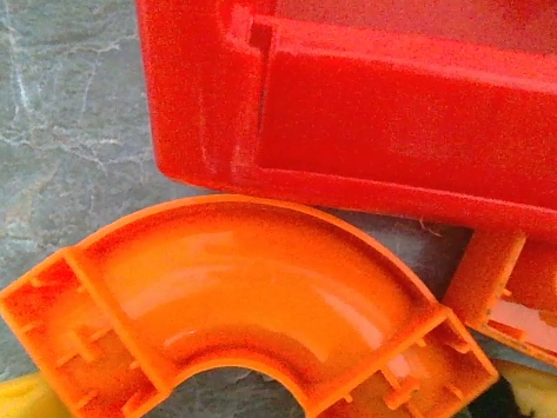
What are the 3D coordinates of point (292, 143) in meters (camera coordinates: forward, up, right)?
(0.063, 0.009, 0.002)

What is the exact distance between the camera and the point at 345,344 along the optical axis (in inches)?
3.18

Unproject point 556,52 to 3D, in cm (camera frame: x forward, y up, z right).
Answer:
(10.3, 3.5, 6.2)

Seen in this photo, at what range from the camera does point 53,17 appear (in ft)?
0.335

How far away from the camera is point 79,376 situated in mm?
79

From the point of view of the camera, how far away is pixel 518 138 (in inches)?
2.42

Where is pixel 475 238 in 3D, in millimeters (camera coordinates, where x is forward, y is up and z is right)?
(93, -6, 40)

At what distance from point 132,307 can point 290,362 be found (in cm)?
2.9

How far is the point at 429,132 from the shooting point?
62mm

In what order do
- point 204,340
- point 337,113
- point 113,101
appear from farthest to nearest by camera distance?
point 113,101 → point 204,340 → point 337,113

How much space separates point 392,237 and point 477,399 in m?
0.036

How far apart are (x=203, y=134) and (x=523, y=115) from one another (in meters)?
0.042

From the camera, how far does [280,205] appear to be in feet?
0.270

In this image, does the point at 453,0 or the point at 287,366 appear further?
the point at 453,0

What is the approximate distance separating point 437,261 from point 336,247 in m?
0.029

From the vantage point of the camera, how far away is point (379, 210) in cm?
7.1

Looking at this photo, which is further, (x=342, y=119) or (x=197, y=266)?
(x=197, y=266)

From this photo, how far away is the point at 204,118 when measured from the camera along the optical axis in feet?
0.199

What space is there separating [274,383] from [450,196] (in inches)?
2.18

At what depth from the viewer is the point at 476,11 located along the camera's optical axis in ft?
0.340

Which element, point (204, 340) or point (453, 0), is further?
point (453, 0)

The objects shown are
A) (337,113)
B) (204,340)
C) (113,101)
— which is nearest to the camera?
(337,113)
